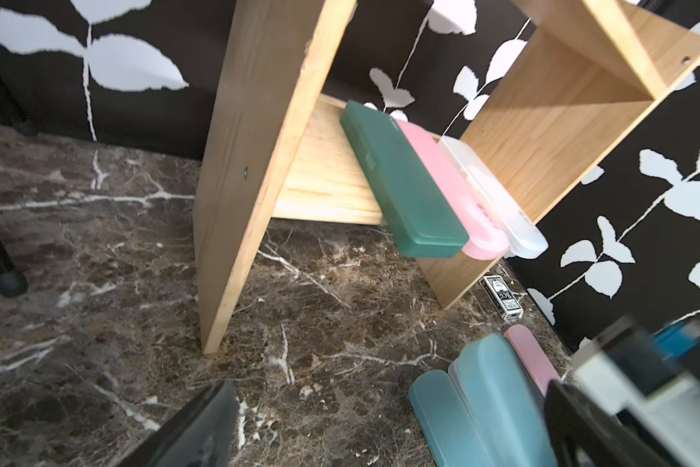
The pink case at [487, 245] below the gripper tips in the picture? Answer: No.
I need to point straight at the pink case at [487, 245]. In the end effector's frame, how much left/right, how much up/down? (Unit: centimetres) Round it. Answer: 9 cm right, 7 cm down.
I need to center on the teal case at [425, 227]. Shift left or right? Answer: Right.
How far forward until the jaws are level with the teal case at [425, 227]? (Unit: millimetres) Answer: 169 mm.
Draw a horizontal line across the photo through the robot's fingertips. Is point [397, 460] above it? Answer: No.
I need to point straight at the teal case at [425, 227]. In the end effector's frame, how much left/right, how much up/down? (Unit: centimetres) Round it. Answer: 3 cm right, 3 cm down.
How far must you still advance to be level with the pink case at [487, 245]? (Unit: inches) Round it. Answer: 8 in.
